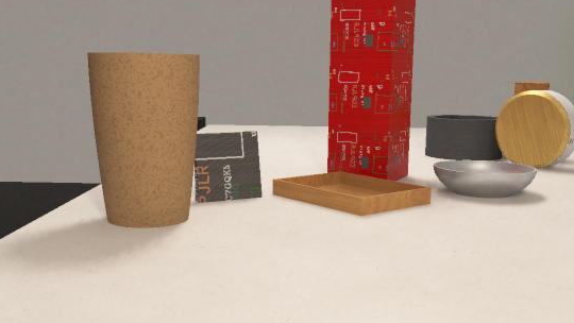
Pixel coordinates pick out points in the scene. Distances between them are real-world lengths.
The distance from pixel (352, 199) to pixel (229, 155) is 4.4 inches.
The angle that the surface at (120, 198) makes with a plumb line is 7 deg.
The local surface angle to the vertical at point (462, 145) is 0 deg.
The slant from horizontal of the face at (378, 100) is 90 deg.
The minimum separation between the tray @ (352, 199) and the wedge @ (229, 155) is 0.5 inches.
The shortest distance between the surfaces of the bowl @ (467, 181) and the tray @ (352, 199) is 1.4 inches.
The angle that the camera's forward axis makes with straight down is 82 deg.
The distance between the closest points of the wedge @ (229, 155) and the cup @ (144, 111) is 1.4 inches.
